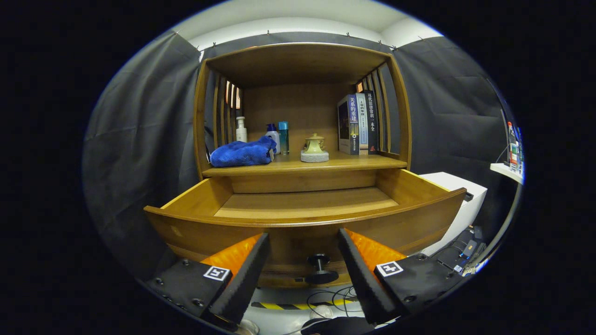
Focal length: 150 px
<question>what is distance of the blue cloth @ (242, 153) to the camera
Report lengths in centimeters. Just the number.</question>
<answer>37.4</answer>
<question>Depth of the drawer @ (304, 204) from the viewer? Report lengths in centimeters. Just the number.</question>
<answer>41.1</answer>
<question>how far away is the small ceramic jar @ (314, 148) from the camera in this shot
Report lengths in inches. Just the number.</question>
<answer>16.0</answer>
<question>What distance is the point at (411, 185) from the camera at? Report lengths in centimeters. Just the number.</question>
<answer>30.5</answer>
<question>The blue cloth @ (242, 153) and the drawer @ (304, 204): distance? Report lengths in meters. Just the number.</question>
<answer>0.232</answer>
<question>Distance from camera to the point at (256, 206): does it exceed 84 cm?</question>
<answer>no</answer>
